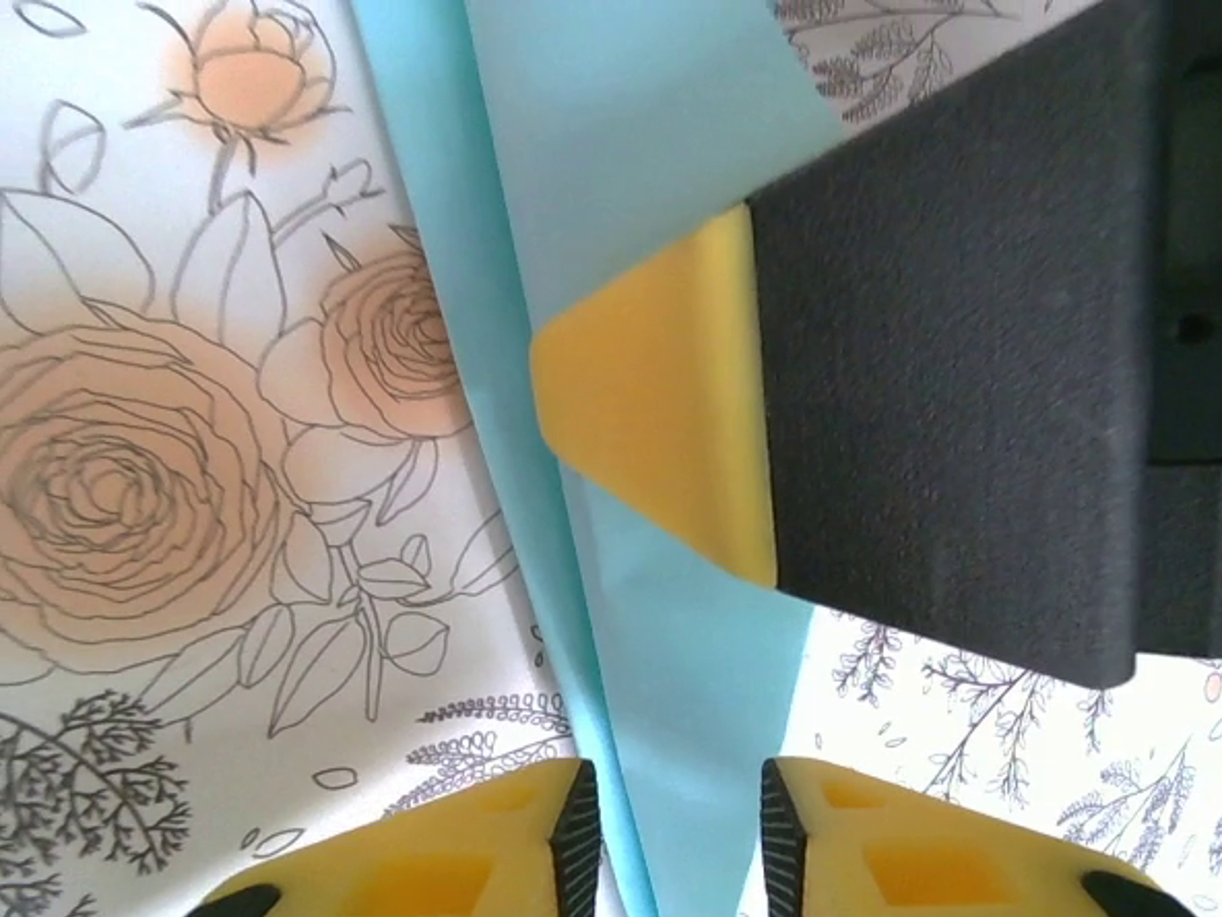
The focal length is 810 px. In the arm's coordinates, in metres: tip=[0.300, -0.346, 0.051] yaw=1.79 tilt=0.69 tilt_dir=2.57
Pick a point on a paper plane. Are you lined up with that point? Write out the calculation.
Paper plane: pixel (680, 682)
Going straight down, the gripper lands at: (563, 723)
Error right in the picture ≈ 0.019 m
Error up in the picture ≈ 0.005 m
Picture right, in the arm's axes = (cos(yaw), sin(yaw)) = (cos(1.79), sin(1.79)) = (-0.217, 0.976)
Picture up, in the arm's axes = (-sin(yaw), cos(yaw)) = (-0.976, -0.217)
Move = error right × picture right + error up × picture up = 0.019 × (-0.217, 0.976) + 0.005 × (-0.976, -0.217) = (-0.009, 0.017) m
Goal = tip + move = (0.300, -0.346) + (-0.009, 0.017) = (0.291, -0.329) m
Length of the move = √((-0.009)² + 0.017²) = 0.019 m
Lined up (within 0.02 m)? 0.019 < 0.02, so yes
